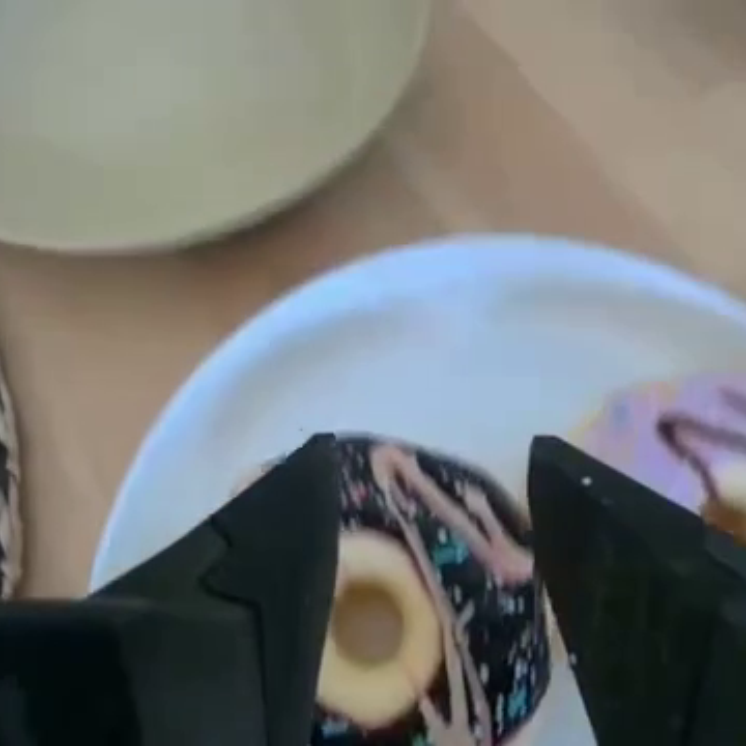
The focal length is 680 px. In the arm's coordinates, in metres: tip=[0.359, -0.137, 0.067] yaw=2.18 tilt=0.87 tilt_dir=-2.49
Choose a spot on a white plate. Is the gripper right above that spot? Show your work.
White plate: at (535, 334)
Going straight down, the gripper lands at: (423, 548)
Gap right in the image ≈ 0.036 m
Gap up in the image ≈ 0.067 m
Image right, in the arm's axes = (cos(yaw), sin(yaw)) = (cos(2.18), sin(2.18)) = (-0.572, 0.820)
Image up, in the arm's axes = (-sin(yaw), cos(yaw)) = (-0.820, -0.572)
Move = gap right × image right + gap up × image up = 0.036 × (-0.572, 0.820) + 0.067 × (-0.820, -0.572) = (-0.076, -0.009) m
Goal = tip + move = (0.359, -0.137) + (-0.076, -0.009) = (0.283, -0.146) m
Length of the move = √((-0.076)² + (-0.009)²) = 0.077 m
Lined up (within 0.02 m)? 0.077 ≥ 0.02, so no
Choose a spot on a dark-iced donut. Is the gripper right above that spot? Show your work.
Dark-iced donut: at (400, 560)
Going straight down, the gripper lands at: (423, 548)
Gap right in the image ≈ -0.004 m
Gap up in the image ≈ -0.002 m
Image right, in the arm's axes = (cos(yaw), sin(yaw)) = (cos(2.18), sin(2.18)) = (-0.572, 0.820)
Image up, in the arm's axes = (-sin(yaw), cos(yaw)) = (-0.820, -0.572)
Move = gap right × image right + gap up × image up = -0.004 × (-0.572, 0.820) + (-0.002) × (-0.820, -0.572) = (0.004, -0.002) m
Goal = tip + move = (0.359, -0.137) + (0.004, -0.002) = (0.363, -0.139) m
Length of the move = √(0.004² + (-0.002)²) = 0.004 m
Lined up (within 0.02 m)? 0.004 < 0.02, so yes
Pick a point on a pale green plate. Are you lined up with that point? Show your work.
Pale green plate: at (123, 104)
Going straight down, the gripper lands at: (423, 548)
Gap right in the image ≈ -0.102 m
Gap up in the image ≈ 0.166 m
Image right, in the arm's axes = (cos(yaw), sin(yaw)) = (cos(2.18), sin(2.18)) = (-0.572, 0.820)
Image up, in the arm's axes = (-sin(yaw), cos(yaw)) = (-0.820, -0.572)
Move = gap right × image right + gap up × image up = -0.102 × (-0.572, 0.820) + 0.166 × (-0.820, -0.572) = (-0.078, -0.179) m
Goal = tip + move = (0.359, -0.137) + (-0.078, -0.179) = (0.281, -0.316) m
Length of the move = √((-0.078)² + (-0.179)²) = 0.195 m
Lined up (within 0.02 m)? 0.195 ≥ 0.02, so no
